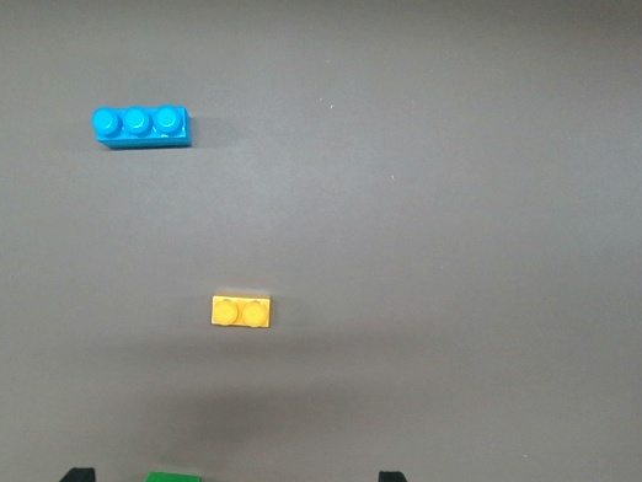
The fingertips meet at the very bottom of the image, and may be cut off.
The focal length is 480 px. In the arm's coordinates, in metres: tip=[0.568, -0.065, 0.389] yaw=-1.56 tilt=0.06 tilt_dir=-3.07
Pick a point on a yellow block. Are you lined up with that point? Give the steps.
Yellow block: pixel (231, 310)
Spot straight below the gripper: (259, 308)
Error right in the image ≈ -0.029 m
Error up in the image ≈ -0.002 m
Image right, in the arm's axes = (cos(yaw), sin(yaw)) = (cos(-1.56), sin(-1.56)) = (0.011, -1.000)
Image up, in the arm's axes = (-sin(yaw), cos(yaw)) = (1.000, 0.011)
Move = error right · image right + error up · image up = -0.029 · (0.011, -1.000) + (-0.002) · (1.000, 0.011) = (-0.002, 0.029) m
Goal = tip + move = (0.568, -0.065) + (-0.002, 0.029) = (0.566, -0.036) m
Distance to move = √((-0.002)² + 0.029²) = 0.029 m
Lined up (within 0.02 m)? 0.029 ≥ 0.02, so no
